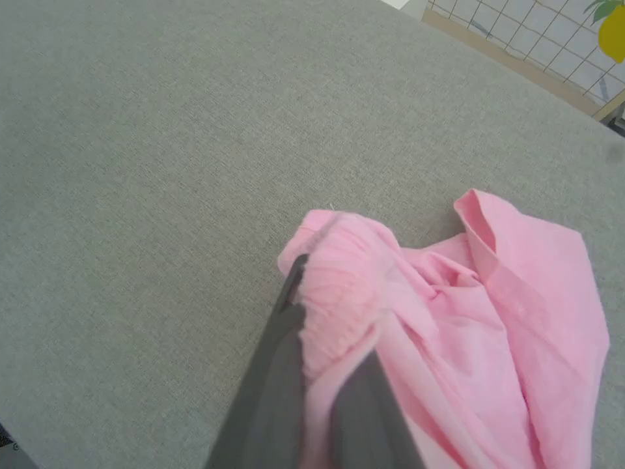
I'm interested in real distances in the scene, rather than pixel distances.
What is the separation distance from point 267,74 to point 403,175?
5.43 inches

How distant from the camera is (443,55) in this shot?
0.282m

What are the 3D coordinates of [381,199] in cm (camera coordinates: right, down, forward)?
(4.7, -2.4, 22.2)

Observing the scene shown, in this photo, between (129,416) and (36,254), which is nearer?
(129,416)

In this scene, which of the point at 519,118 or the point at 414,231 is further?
the point at 519,118

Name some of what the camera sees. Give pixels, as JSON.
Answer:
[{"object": "gathered band", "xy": [344, 272]}]

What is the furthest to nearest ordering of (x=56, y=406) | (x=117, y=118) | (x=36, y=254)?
1. (x=117, y=118)
2. (x=36, y=254)
3. (x=56, y=406)

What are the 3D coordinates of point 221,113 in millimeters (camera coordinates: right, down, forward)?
(-70, -94, 244)

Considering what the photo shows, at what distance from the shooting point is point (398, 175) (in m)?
0.230

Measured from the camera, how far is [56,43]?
0.272 meters

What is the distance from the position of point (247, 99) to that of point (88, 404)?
0.230 metres

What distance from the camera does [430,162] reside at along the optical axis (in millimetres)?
235

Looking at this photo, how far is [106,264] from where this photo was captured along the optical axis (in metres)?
0.204

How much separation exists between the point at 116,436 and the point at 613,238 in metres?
0.344

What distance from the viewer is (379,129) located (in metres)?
0.243

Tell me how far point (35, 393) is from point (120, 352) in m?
0.053

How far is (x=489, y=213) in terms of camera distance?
19.0 centimetres

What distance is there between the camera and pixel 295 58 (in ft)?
0.874
